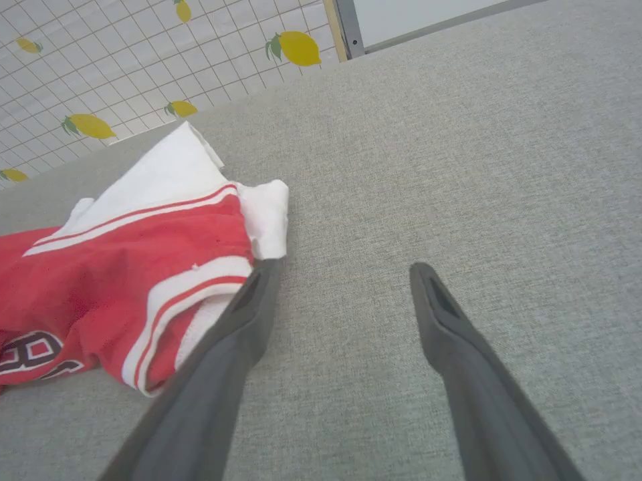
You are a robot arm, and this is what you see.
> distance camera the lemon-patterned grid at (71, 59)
0.754 meters.
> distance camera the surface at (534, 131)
0.198 meters.
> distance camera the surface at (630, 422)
0.112 meters.
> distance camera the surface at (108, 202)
0.209 meters.
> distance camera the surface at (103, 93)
0.822 meters.
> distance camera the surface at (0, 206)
0.381 meters.
